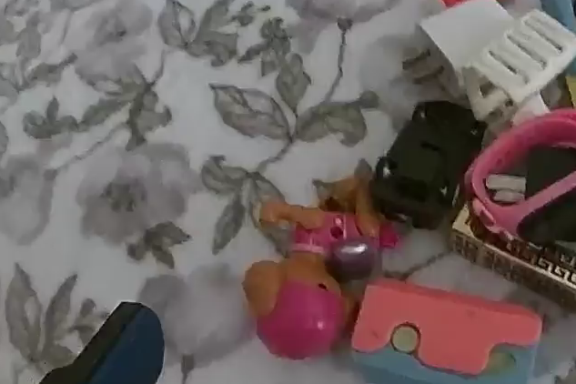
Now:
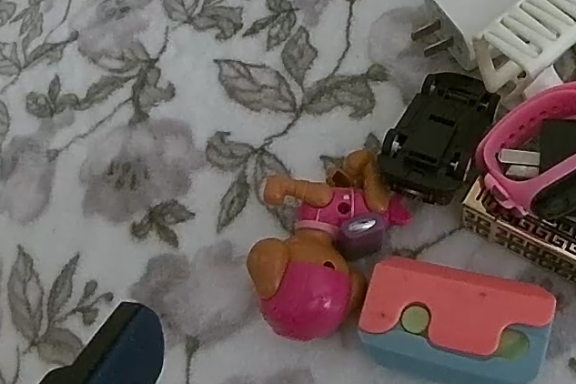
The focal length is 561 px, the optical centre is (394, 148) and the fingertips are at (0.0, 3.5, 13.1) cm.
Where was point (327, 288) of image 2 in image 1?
[320, 308]
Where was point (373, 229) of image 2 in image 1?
[365, 252]
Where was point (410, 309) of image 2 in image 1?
[401, 329]
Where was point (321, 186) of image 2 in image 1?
[314, 210]
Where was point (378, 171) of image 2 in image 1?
[370, 196]
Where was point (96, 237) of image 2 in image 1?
[93, 258]
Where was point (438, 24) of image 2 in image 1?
[428, 52]
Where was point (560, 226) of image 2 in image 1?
[546, 249]
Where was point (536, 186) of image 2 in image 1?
[522, 211]
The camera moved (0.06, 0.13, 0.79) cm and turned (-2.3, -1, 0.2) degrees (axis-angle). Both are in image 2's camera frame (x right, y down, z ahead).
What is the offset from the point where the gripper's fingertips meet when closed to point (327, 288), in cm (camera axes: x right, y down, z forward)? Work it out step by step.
Match in image 1: (320, 308)
Lens distortion: small
Corrected for the turn = (320, 308) rotated by (2.3, 1, -0.2) degrees = (331, 284)
Parallax in x = 331 - 327 = 4 px, too small to triangulate
Estimated depth ≈ 19.7 cm
Right of the camera = (x - centre x) · depth / focal length = (327 - 394) · 19.7 / 561 = -2.4 cm
Down from the camera = (y - centre y) · depth / focal length = (288 - 148) · 19.7 / 561 = 4.9 cm
From the fingertips = (right, down, depth) - fingertips = (-2.4, 4.9, 19.7) - (0.0, 3.5, 13.1) = (-2.4, 1.4, 6.6) cm
Would closing now pinch that exact spot? no
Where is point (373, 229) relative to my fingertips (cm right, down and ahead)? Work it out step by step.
Match in image 1: (365, 252)
Lens distortion: small
Corrected for the turn = (365, 252) rotated by (2.3, 1, -0.2) degrees = (375, 229)
Parallax in x = 375 - 373 = 2 px, too small to triangulate
Estimated depth ≈ 21.3 cm
Right of the camera = (x - centre x) · depth / focal length = (373 - 394) · 21.3 / 561 = -0.8 cm
Down from the camera = (y - centre y) · depth / focal length = (229 - 148) · 21.3 / 561 = 3.1 cm
From the fingertips = (right, down, depth) - fingertips = (-0.8, 3.1, 21.3) - (0.0, 3.5, 13.1) = (-0.8, -0.4, 8.2) cm
Would closing now pinch that exact spot? no
